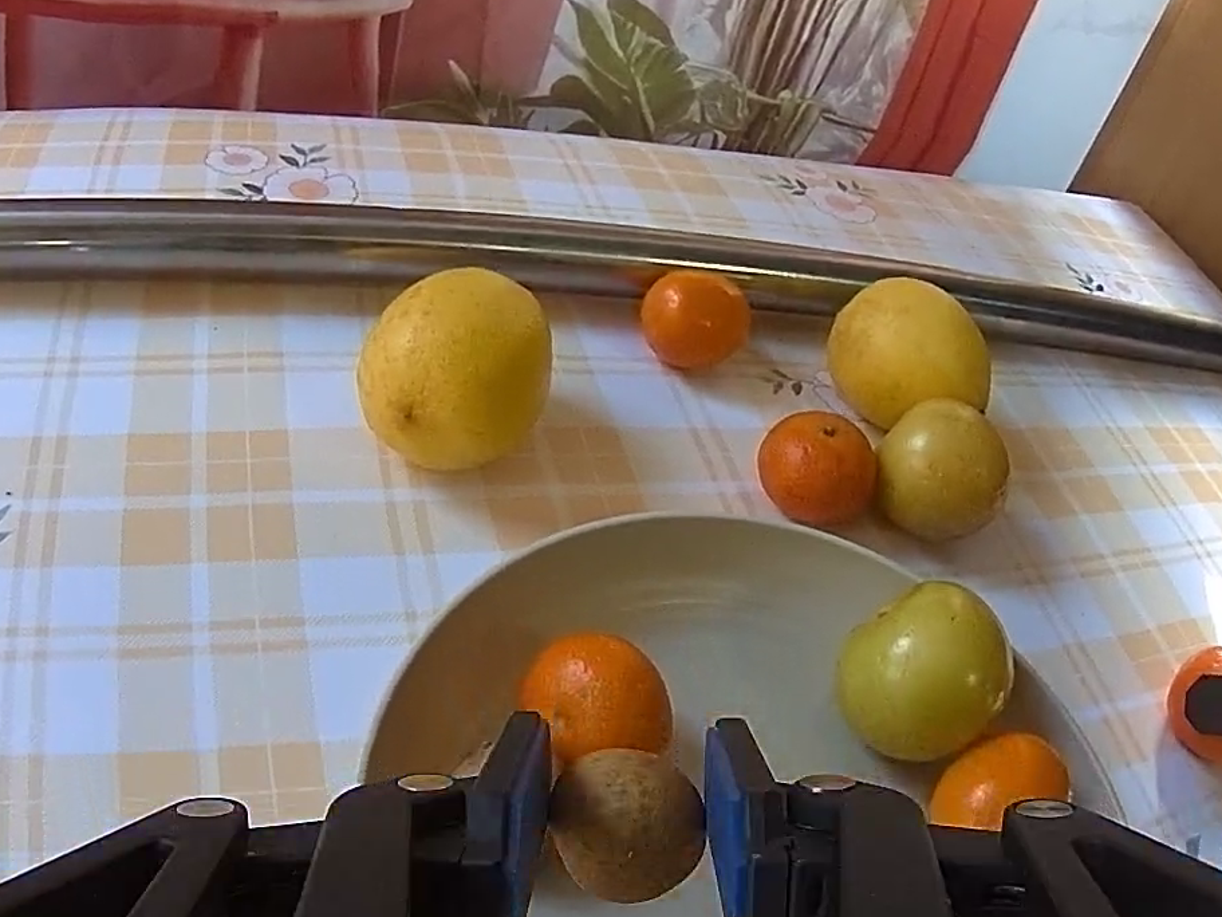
In a re-render with exponential distance fog, which would show weaker contrast, the yellow-green apple or the brown kiwi?
the yellow-green apple
Keeping the mandarin at pixel (595, 695) visible while masking the yellow-green apple, from which side of the image should a card slide in: right or left?
right
If a robot mixed up left and right and fetched what it thought was the left one of the brown kiwi and the yellow-green apple in this image, which would it bring, the brown kiwi or the yellow-green apple?
the yellow-green apple
Would moving the brown kiwi rightward in the camera view bring it horizontally closer to the yellow-green fruit at pixel (943, 467)?
yes
